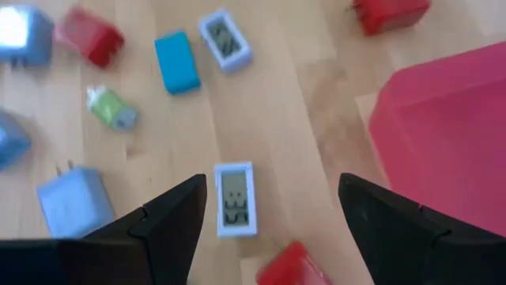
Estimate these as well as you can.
(1) After swapping the red block seen at column 84, row 32 with the blue block seen at column 176, row 60, is the red block seen at column 84, row 32 on the left or right side of the blue block seen at column 176, row 60, as seen by the camera?
A: left B: right
Solution: B
(2) With a barrier placed midway between the digital display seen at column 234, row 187 and the red block seen at column 84, row 32, which side of it in the image, right or left, would the arm reach to grab the red block seen at column 84, row 32?
A: right B: left
Solution: B
(3) To put the blue block seen at column 176, row 60 at the image centre by sliding the object itself, should it move right or left?
A: left B: right
Solution: B
(4) Compared with the blue block seen at column 176, row 60, does the digital display have more room between it and the photo's top edge?
A: yes B: no
Solution: A
(5) If a scanner read this picture from top to bottom, which of the red block seen at column 84, row 32 or the digital display would get scanned first?
A: the red block B: the digital display
Solution: A
